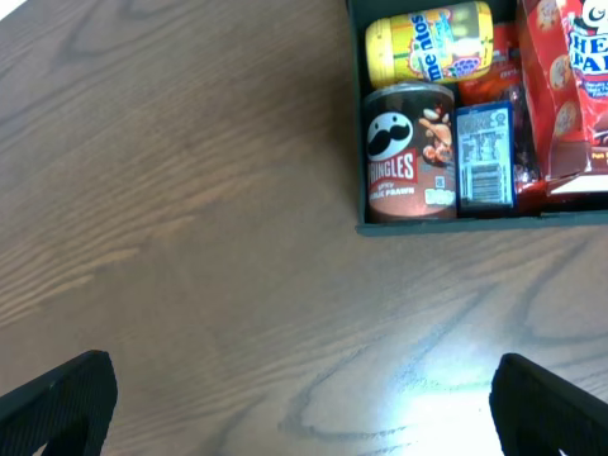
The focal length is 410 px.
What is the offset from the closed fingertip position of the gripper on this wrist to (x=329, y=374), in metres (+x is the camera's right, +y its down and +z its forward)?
(0.025, 0.096, 0.269)

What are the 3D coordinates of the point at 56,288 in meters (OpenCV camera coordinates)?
(-0.271, 0.066, 0.444)

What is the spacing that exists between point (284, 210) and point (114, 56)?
26.6 centimetres

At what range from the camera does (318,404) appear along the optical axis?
0.36m

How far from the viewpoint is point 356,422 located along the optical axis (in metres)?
0.35

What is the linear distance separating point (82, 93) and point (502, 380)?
0.50 m

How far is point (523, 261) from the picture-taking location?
33.4cm

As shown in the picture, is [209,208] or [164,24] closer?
[209,208]

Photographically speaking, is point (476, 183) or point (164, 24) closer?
point (476, 183)

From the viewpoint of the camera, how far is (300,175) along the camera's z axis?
386 mm

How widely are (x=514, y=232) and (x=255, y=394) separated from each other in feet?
0.88

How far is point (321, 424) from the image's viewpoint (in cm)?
36.3

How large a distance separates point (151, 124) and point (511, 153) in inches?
13.49

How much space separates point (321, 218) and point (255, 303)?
101mm

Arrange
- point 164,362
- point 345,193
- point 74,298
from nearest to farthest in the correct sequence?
point 345,193 → point 164,362 → point 74,298

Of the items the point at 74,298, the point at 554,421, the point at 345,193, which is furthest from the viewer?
the point at 74,298

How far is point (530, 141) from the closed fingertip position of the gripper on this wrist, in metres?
0.27

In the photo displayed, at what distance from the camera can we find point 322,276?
0.37 m

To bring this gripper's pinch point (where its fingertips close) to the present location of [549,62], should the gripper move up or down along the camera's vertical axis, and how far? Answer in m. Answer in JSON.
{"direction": "up", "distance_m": 0.139}

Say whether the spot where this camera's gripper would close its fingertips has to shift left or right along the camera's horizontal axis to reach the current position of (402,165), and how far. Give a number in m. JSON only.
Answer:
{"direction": "right", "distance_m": 0.070}

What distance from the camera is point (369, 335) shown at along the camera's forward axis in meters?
0.36

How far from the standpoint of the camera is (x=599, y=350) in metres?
0.32

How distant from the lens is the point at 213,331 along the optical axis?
1.294ft

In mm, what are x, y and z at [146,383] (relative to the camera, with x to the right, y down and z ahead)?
(-158, 155, 407)

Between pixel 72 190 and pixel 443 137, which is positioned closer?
pixel 443 137

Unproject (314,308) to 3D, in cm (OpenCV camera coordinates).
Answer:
(1.0, 7.3, 37.2)

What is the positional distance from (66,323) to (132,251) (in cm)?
11.1
